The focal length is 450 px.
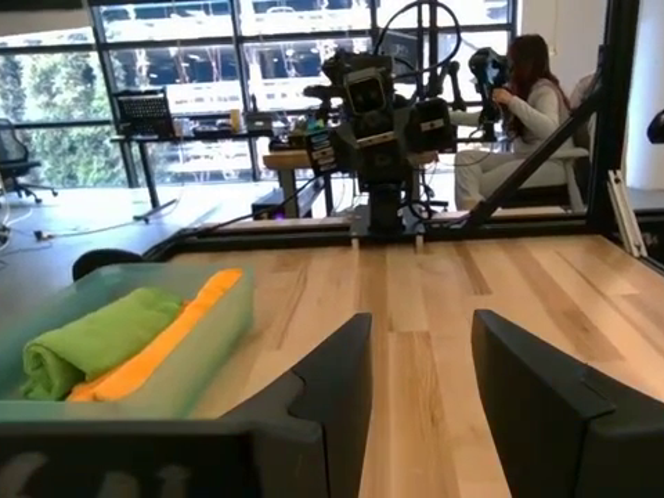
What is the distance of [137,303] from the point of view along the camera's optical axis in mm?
507

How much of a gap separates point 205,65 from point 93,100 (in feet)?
3.461

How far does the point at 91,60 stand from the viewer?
395.0 centimetres

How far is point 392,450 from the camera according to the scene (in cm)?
31.1

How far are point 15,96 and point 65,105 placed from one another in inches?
16.46

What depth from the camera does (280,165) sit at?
196.0 cm

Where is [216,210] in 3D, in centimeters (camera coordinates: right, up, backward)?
(-87.6, 29.1, -355.8)

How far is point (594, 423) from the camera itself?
0.175 ft

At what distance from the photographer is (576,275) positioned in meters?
0.557

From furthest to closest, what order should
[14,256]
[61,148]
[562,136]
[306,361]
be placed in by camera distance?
1. [61,148]
2. [14,256]
3. [562,136]
4. [306,361]

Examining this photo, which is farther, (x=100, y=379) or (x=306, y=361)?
(x=100, y=379)

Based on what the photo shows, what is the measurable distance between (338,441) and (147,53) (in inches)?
173.50

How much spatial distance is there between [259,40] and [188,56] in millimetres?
610

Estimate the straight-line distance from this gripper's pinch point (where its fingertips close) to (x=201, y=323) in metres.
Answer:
0.348

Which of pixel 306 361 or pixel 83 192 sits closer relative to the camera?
pixel 306 361

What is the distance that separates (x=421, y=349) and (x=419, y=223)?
365mm

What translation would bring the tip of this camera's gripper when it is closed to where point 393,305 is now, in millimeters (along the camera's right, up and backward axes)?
(52, -46, -415)

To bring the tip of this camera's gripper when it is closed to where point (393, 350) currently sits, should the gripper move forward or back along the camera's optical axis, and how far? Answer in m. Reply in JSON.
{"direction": "forward", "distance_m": 0.320}

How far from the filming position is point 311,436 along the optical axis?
0.052m

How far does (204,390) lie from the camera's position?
40.7 cm

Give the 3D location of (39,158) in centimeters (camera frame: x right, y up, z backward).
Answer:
(-260.7, 81.1, -428.8)

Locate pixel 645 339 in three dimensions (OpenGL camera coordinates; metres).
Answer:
(0.307, -0.089, -0.406)

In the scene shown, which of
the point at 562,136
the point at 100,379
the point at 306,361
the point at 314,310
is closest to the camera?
the point at 306,361

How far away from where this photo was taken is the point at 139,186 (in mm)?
4245

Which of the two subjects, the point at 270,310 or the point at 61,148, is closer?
the point at 270,310

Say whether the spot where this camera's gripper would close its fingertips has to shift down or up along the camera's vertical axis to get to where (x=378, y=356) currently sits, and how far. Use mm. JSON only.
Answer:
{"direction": "down", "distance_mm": 82}

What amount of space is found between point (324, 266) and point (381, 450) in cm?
37.3
